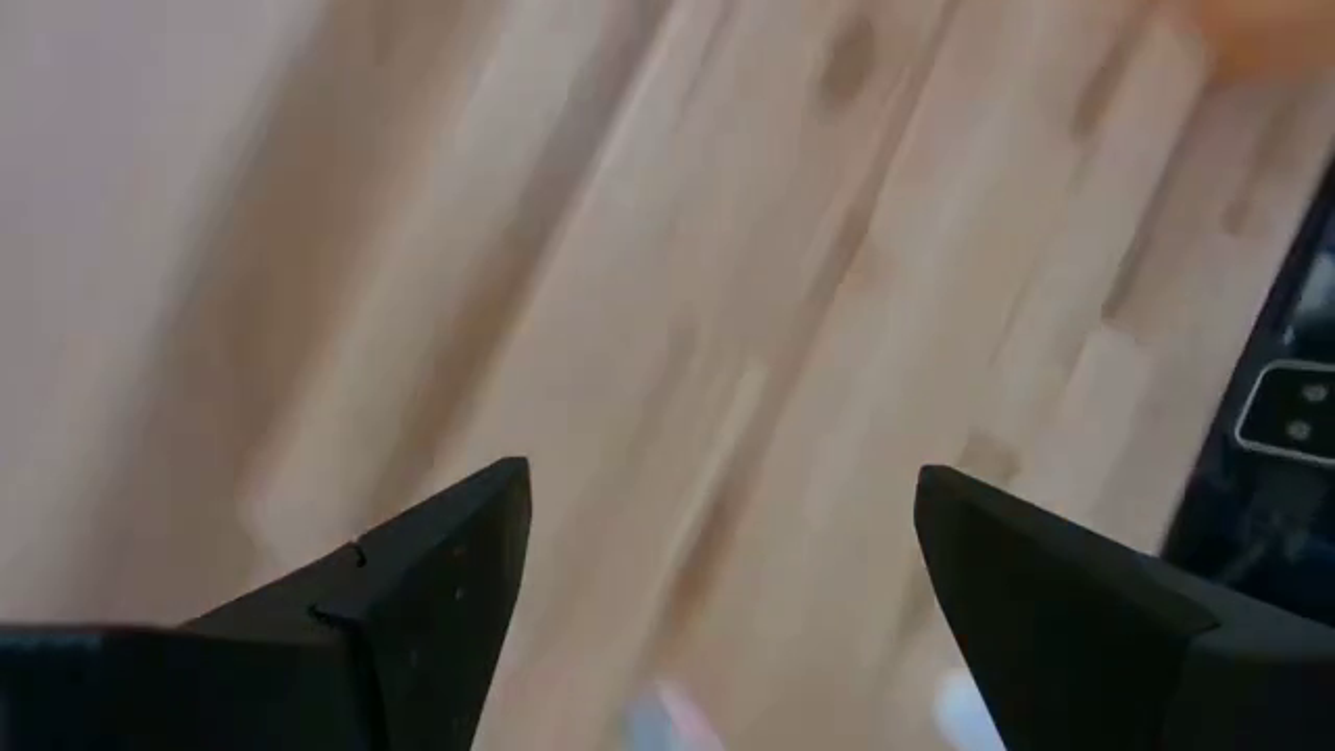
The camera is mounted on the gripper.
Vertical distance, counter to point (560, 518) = 0.0 cm
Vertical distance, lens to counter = 21.9 cm
